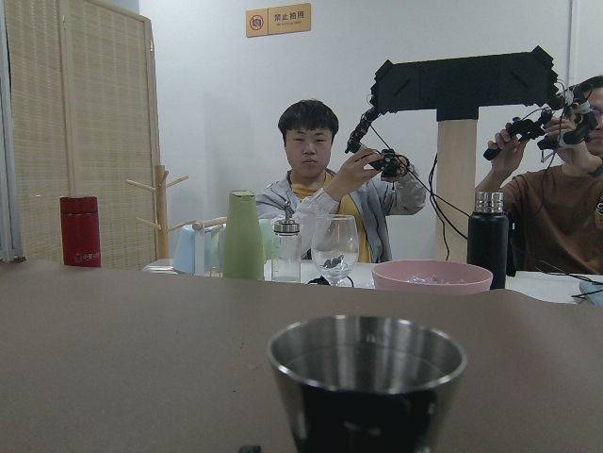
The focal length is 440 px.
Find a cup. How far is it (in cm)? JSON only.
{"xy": [367, 382], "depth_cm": 12.5}
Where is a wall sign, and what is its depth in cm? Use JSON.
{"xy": [294, 18], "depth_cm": 249.6}
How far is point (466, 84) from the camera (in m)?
1.079
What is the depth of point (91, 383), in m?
0.336
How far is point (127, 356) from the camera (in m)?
0.388
